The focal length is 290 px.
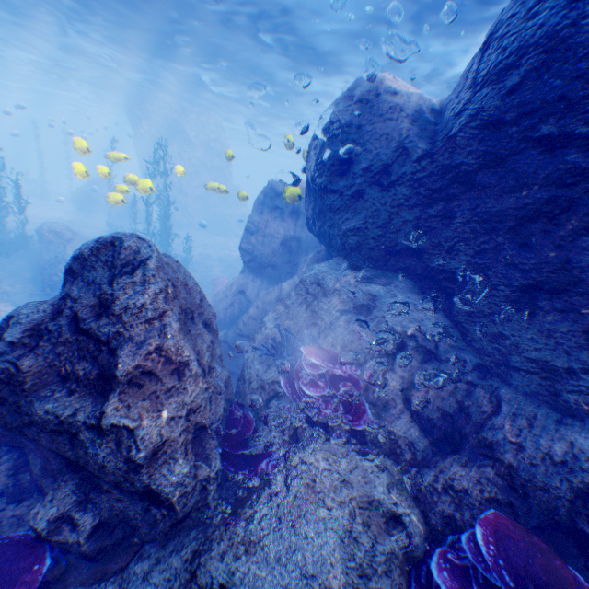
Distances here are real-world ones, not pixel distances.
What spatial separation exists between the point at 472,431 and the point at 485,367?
101 cm

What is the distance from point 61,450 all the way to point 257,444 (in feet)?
7.41

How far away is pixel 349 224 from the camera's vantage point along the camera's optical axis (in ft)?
19.5

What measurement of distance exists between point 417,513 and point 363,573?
1.03 meters

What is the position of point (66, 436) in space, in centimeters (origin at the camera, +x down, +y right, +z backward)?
(144, -231, -298)

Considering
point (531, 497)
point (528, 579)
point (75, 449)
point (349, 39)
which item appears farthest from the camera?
point (349, 39)

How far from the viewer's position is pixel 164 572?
2686 mm

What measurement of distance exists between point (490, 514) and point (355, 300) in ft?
11.7

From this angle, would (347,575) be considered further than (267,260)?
No

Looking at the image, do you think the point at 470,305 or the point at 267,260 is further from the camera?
the point at 267,260

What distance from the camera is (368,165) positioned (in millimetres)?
5555

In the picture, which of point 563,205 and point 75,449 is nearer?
point 75,449

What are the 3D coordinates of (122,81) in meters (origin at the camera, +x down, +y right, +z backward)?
(-19.43, -15.65, -26.86)

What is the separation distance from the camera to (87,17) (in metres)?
15.7

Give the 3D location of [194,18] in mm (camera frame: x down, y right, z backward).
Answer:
(-12811, -4641, -13688)

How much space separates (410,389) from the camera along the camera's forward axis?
14.5 ft

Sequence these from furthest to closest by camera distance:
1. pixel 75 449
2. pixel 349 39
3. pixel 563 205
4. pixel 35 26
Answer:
pixel 35 26 > pixel 349 39 > pixel 563 205 > pixel 75 449

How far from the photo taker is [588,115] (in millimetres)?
3268

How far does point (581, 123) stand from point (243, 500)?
568cm

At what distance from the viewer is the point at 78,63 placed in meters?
24.1

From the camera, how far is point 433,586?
9.57ft

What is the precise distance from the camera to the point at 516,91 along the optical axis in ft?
11.7

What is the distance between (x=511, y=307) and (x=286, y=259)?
766cm
